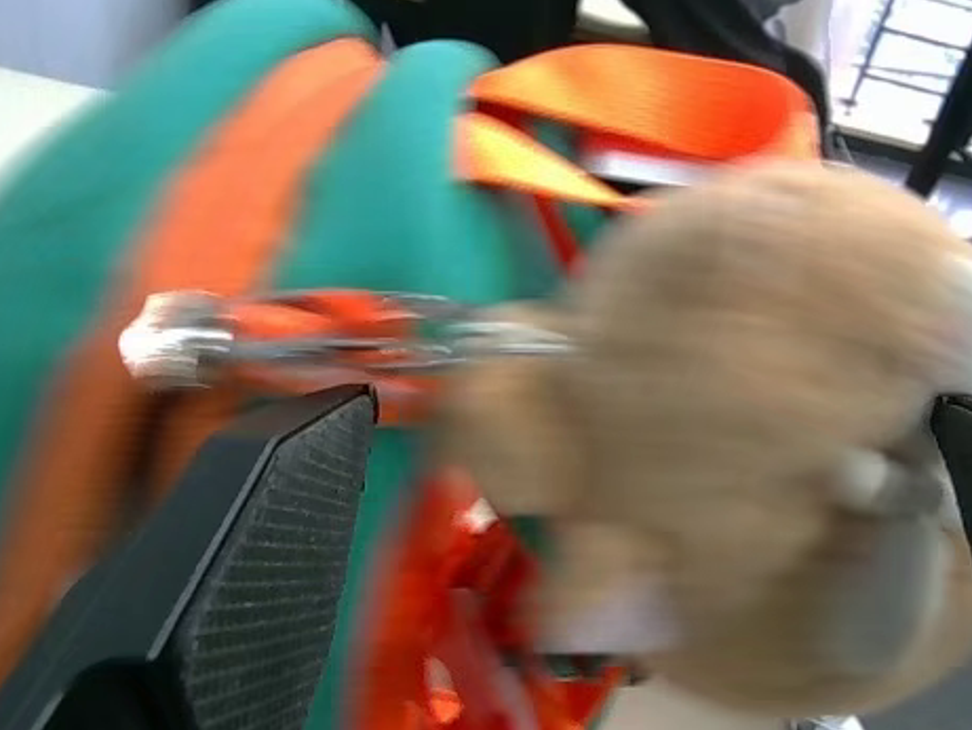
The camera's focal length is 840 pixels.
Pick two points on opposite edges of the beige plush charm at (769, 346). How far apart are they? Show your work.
True size ≈ 7.0 cm
Edges: (666, 676), (826, 165)
Apparent size = √((826 - 666)² + (676 - 165)²) = 535 px
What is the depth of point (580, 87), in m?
0.170
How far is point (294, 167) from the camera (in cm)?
13.2
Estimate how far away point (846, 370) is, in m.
0.100
